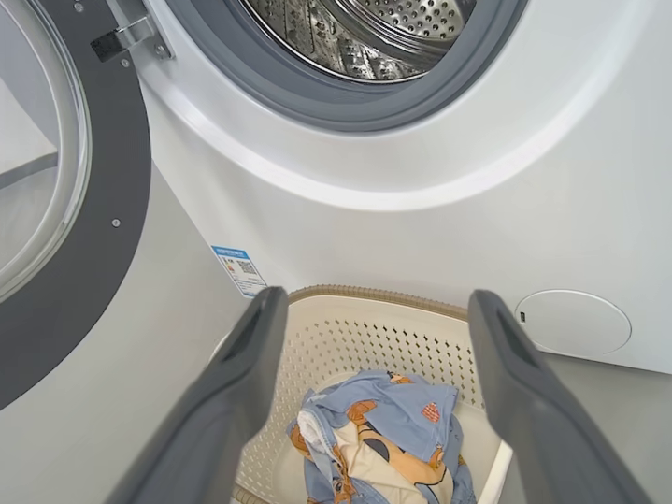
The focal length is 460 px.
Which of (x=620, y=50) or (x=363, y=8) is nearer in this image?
(x=620, y=50)

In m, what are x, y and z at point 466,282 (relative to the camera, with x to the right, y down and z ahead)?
(0.132, 0.031, 0.461)

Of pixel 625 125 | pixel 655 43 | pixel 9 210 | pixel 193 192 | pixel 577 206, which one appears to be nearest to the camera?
pixel 655 43

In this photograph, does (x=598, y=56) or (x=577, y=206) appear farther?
(x=577, y=206)

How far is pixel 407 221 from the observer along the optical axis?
43.4 centimetres

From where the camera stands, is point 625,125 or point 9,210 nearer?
point 625,125

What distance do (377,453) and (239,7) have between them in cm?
42.7

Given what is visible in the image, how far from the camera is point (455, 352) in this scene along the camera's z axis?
452 millimetres

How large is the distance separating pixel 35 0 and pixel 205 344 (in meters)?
0.469

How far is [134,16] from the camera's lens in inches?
16.23

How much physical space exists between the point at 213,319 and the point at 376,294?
33.2cm

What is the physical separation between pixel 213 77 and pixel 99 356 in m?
0.515

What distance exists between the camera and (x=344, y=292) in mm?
505

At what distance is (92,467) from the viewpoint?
1.950 ft

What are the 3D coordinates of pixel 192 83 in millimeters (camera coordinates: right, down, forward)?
(-144, -168, 456)

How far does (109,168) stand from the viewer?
43.6 cm

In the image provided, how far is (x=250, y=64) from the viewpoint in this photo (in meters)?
0.416

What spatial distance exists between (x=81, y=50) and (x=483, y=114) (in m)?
0.342

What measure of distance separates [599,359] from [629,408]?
51 mm

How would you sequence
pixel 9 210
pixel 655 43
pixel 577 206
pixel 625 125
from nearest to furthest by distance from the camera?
1. pixel 655 43
2. pixel 625 125
3. pixel 577 206
4. pixel 9 210

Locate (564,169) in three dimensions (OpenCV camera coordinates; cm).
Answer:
(16.4, -5.9, 32.0)

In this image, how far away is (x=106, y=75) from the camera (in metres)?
0.412

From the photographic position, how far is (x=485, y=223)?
1.282ft
